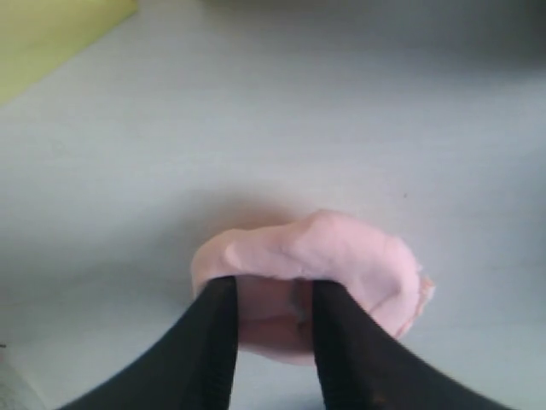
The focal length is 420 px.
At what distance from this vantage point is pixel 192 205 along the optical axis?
0.13 m

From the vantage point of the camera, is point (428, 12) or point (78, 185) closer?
point (428, 12)

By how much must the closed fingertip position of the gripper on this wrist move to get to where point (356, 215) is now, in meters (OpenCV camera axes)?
(0.024, -0.025, 0.008)

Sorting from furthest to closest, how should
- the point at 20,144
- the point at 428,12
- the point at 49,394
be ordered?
the point at 49,394
the point at 20,144
the point at 428,12

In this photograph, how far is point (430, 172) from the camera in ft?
0.40

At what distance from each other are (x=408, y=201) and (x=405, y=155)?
0.55 inches

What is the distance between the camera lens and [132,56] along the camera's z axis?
0.12 metres

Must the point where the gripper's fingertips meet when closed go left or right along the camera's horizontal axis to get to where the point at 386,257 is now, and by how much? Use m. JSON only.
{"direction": "right", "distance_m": 0.027}

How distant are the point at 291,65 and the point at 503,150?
0.06 metres

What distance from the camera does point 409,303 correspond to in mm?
109

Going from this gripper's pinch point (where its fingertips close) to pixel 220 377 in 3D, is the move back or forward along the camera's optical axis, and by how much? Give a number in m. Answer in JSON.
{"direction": "back", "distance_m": 0.029}

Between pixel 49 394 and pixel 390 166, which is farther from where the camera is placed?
pixel 49 394

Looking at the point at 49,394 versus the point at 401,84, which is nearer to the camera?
the point at 401,84

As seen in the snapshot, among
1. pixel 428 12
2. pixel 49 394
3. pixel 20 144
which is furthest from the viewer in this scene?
pixel 49 394

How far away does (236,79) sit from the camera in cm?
11.8

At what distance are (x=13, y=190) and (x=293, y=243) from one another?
0.09 meters

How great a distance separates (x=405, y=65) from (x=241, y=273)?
7.0cm

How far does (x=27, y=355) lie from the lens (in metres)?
0.16

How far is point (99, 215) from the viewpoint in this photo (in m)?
0.14

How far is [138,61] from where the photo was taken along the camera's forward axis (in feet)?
0.39

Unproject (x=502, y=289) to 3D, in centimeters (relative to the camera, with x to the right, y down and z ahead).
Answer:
(7.2, 3.1, 13.1)

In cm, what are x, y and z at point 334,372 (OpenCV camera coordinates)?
(1.4, 3.9, 9.1)

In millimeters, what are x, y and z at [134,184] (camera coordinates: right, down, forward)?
(-43, -1, 131)

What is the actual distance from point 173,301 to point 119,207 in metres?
0.04

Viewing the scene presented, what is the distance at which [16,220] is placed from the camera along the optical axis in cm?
13.9

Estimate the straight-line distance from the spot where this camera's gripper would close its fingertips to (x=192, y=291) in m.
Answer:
0.04

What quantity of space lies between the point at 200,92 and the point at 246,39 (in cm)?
2.0
